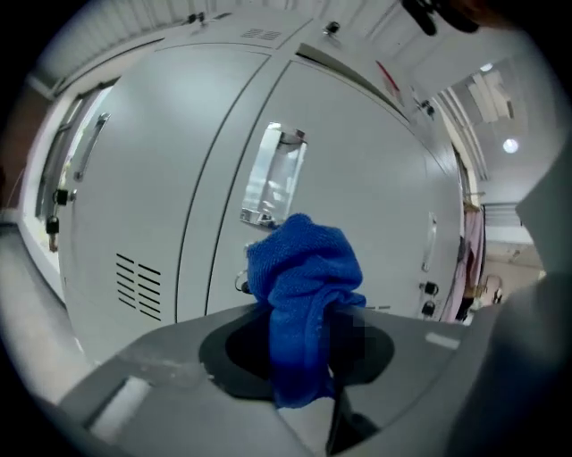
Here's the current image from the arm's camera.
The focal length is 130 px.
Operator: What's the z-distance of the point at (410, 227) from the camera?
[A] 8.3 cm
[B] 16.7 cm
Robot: [B]
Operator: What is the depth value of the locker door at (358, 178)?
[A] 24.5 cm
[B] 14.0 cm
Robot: [B]
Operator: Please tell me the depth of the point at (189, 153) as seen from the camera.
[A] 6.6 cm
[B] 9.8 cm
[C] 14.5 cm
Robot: [B]
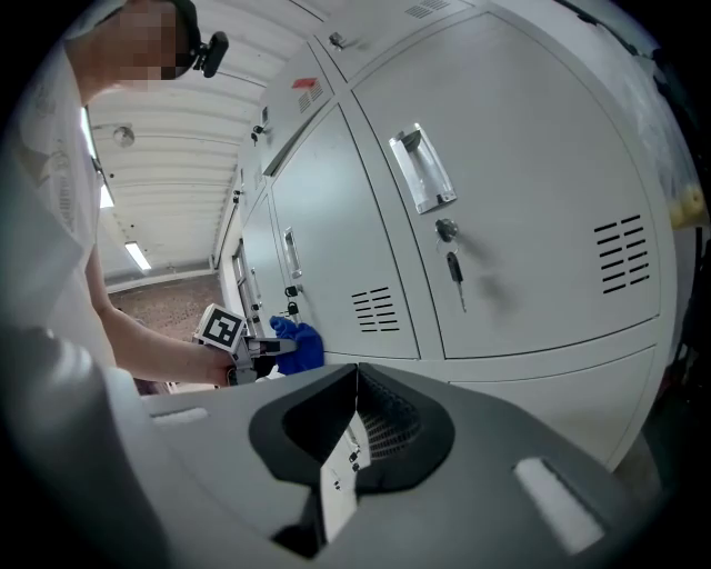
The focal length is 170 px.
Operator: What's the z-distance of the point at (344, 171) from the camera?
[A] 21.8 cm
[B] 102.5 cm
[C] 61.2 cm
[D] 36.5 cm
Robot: [A]
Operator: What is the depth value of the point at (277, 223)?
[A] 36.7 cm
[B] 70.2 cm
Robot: [A]
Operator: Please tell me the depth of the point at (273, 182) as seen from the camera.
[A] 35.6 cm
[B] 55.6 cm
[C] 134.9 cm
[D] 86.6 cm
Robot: [A]
